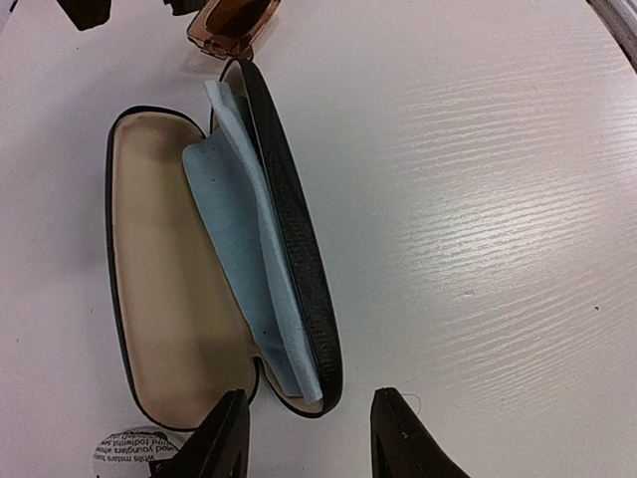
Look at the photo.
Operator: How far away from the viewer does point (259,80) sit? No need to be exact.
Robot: ~13 cm.
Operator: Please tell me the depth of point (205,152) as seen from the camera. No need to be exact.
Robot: ~17 cm.
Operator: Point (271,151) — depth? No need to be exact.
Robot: ~12 cm.
